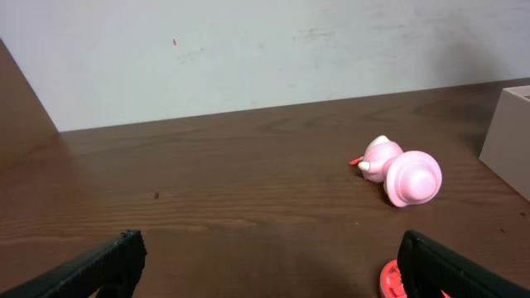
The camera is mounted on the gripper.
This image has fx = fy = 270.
Tell me the sideways distance I'd have to cover to line up with the pink toy at pixel column 409, row 172.
=> right 0.156 m
how far left or right do the fingers have to go to be in line with the box at pixel column 505, row 154
=> right 0.289 m
